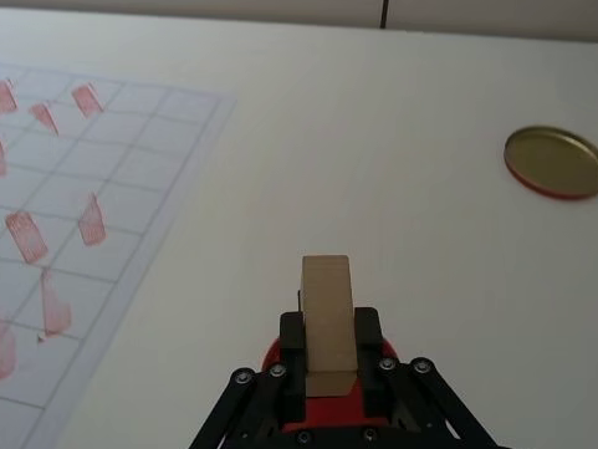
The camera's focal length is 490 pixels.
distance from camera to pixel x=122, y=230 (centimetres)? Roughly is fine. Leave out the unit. 29
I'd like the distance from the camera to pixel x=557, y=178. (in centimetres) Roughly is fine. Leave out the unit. 31
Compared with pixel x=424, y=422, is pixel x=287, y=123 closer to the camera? no
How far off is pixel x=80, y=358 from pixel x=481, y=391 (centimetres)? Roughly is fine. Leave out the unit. 19
